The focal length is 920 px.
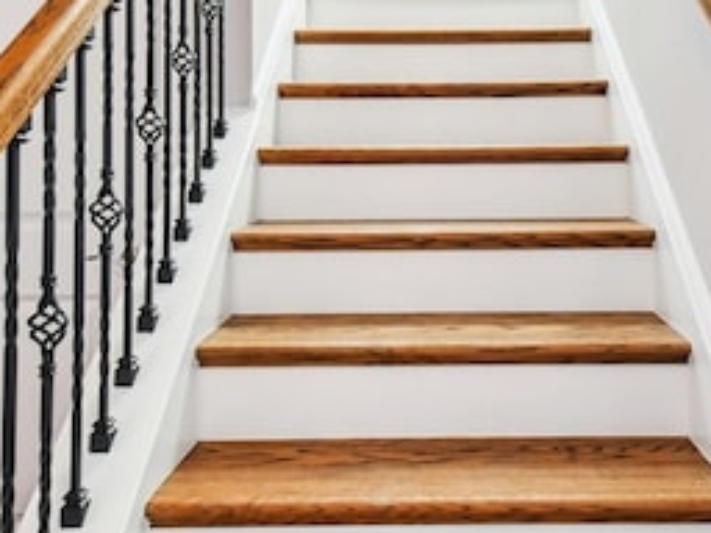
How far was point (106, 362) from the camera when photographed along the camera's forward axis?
5.17ft

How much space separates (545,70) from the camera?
2.61 metres

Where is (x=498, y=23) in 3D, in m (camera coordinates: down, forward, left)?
(-0.80, 2.92, -0.47)

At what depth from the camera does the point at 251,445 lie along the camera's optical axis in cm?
176

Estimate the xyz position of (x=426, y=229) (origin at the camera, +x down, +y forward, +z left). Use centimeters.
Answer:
(-9, 204, -16)

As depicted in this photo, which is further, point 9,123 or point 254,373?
point 254,373

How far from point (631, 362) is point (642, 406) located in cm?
9

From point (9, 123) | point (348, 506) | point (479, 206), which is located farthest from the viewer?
point (479, 206)

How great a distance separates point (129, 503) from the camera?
147cm

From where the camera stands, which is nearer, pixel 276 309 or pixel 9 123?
pixel 9 123

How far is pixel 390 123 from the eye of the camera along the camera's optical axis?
2440 millimetres

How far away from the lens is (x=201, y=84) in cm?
220

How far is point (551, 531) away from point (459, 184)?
0.97m

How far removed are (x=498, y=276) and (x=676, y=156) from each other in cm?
45

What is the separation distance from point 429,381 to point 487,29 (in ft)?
5.01

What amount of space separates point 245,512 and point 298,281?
630mm

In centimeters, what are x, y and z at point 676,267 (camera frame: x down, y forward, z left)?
(0, 176, -63)

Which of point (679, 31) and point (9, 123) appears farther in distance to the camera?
point (679, 31)

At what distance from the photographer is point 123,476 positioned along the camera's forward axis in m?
1.50

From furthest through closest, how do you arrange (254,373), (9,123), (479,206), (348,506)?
(479,206), (254,373), (348,506), (9,123)

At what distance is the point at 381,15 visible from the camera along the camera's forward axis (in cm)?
298

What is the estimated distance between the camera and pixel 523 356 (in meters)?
1.69

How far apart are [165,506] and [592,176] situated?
1230mm
